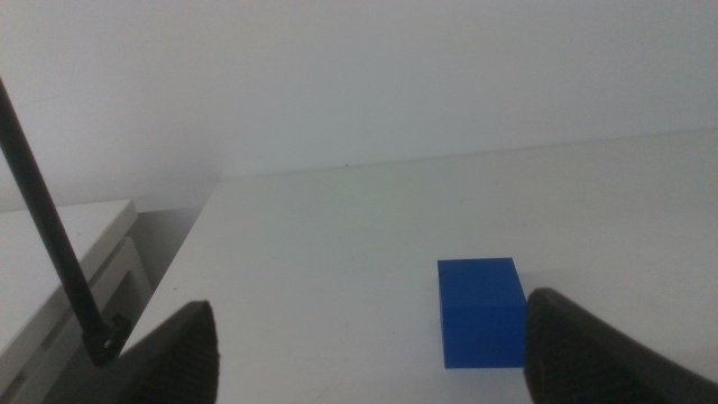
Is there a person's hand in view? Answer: No, there's no hand in view.
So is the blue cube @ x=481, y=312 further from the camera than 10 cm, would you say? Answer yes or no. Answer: Yes.
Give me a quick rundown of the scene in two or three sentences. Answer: A blue cube sits on a plain white tabletop with a pale wall behind it. Dark, blurry gripper fingers show at the bottom of the frame, and a thin black rod comes in from the left. A white piece of furniture stands beside the table on the left.
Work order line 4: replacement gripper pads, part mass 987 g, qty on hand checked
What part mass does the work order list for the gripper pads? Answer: 987 g
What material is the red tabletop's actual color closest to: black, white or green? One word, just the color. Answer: White
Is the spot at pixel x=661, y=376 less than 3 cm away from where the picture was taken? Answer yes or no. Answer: No.
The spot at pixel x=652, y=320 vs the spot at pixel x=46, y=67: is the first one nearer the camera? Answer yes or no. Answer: Yes.
